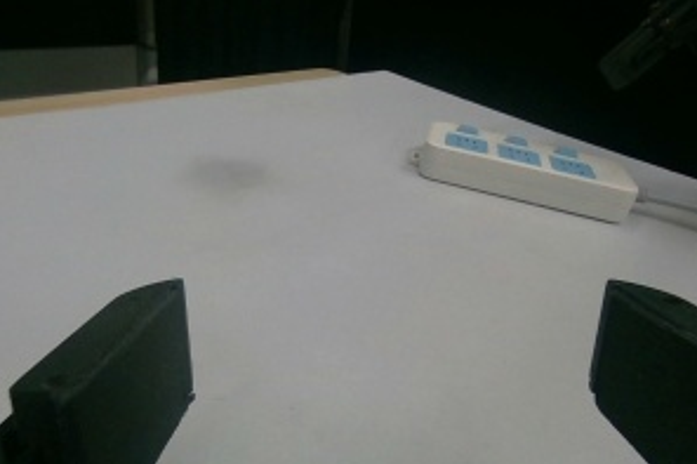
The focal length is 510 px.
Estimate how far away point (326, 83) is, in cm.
61.1
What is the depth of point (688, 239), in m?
0.39
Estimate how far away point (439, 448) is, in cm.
18.8
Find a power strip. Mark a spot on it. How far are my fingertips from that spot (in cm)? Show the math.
Where the fingertips would meet: pixel (392, 302), depth ~ 11.2 cm
Power strip: pixel (530, 168), depth ~ 38.2 cm
Forward = object depth - fingertip depth = 38.2 - 11.2 = 27.0 cm
Right of the fingertips ~ 13.0 cm
Down from the fingertips ~ -8.5 cm
Straight-line distance = sqrt(forward**2 + right**2 + down**2) = sqrt(27.0**2 + 13.0**2 + (-8.5)**2) = 31.1 cm
